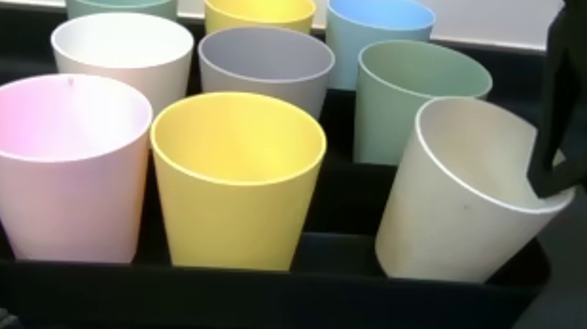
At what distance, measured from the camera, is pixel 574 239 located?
15.96 inches

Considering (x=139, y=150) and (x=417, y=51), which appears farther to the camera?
(x=417, y=51)

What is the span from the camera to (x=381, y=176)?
346mm

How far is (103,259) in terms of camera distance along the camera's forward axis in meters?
0.288

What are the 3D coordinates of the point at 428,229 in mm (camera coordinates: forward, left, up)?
(284, -62, -30)

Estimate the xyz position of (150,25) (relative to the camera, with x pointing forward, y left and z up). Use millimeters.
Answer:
(378, 88, 86)

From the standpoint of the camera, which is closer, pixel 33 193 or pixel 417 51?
pixel 33 193

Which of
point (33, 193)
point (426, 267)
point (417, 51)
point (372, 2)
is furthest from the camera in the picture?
point (372, 2)

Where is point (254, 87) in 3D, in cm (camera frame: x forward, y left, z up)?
(32.8, 2.1, 4.1)

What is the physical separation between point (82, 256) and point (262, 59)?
0.558 ft

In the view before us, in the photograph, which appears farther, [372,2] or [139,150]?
[372,2]

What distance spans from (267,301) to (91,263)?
80 millimetres

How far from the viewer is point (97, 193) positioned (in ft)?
0.858

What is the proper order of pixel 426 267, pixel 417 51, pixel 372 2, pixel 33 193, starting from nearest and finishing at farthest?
pixel 33 193
pixel 426 267
pixel 417 51
pixel 372 2

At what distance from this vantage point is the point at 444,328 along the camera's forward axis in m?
0.298

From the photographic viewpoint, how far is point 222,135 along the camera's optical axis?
313mm

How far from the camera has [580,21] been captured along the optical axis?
22.2 cm

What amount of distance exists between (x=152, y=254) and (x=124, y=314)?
0.151ft

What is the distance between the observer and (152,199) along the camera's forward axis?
0.333 metres

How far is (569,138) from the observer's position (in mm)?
260

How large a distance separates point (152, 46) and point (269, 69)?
74mm

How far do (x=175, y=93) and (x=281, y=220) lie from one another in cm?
12.1

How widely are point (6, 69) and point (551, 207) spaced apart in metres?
0.425
